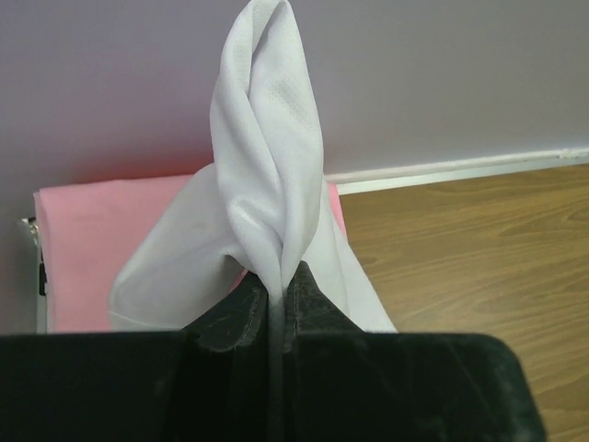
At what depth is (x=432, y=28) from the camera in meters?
0.213

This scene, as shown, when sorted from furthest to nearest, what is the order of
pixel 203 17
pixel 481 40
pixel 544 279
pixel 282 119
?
1. pixel 544 279
2. pixel 481 40
3. pixel 203 17
4. pixel 282 119

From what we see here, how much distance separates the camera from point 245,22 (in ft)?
0.422

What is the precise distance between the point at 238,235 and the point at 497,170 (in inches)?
15.66

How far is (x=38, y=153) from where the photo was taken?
0.242m

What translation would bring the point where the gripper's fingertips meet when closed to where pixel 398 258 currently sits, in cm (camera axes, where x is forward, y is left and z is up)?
(21.1, -10.7, -1.6)

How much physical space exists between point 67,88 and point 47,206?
96 millimetres

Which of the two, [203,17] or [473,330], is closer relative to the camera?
[203,17]

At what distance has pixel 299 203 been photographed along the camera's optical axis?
0.127m

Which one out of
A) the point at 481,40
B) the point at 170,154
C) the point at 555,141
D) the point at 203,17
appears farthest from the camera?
the point at 555,141

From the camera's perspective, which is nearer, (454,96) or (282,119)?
(282,119)

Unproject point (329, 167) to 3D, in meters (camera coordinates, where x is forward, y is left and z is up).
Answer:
(0.362, -0.032, 0.059)

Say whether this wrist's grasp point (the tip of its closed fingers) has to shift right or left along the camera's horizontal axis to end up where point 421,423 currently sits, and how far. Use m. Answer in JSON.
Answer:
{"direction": "right", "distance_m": 0.016}

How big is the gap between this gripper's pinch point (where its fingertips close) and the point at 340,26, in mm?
139

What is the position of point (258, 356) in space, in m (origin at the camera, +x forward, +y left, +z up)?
(0.077, 0.008, -0.028)

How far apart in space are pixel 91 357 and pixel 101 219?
0.833 ft

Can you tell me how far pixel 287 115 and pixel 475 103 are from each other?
0.809 feet

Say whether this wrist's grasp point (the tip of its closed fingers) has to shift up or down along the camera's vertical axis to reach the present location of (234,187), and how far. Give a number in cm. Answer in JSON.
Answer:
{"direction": "up", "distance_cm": 3.0}

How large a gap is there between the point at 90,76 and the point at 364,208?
0.866 feet

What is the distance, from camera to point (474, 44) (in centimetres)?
23.5

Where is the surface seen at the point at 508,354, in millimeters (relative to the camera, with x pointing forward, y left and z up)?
(33, -20, -12)

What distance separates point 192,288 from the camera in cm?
14.3

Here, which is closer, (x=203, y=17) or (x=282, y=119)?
(x=282, y=119)

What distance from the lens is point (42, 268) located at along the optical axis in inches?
12.29

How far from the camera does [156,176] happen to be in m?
0.305

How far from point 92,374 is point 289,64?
0.120 metres

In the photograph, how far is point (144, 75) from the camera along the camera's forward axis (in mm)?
199
